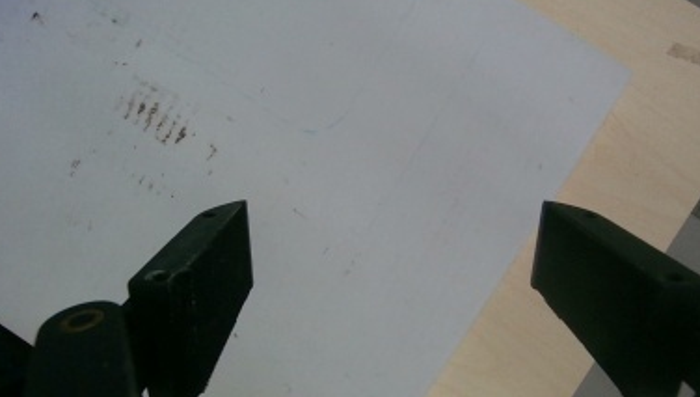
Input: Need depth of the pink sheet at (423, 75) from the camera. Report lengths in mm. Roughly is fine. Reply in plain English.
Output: I'd need a view that shows the pink sheet, and this one doesn't.
Input: How much distance separates the camera from the spot at (699, 332), in mm? Roughly is fine. Reply in plain English.
Output: From where the picture was taken, the spot at (699, 332) is about 65 millimetres away.
Input: Please tell me the depth of the sheet at (352, 148) as seen from the camera. Report lengths in mm. Roughly is fine. Reply in plain English.
Output: As far as I can tell, the sheet at (352, 148) is 363 millimetres from the camera.
Input: How far is it from the spot at (417, 105) over to the spot at (300, 120), in mm? Roughly is fine. Reply in plain English.
Output: The segment joining the spot at (417, 105) and the spot at (300, 120) has a length of 106 millimetres.
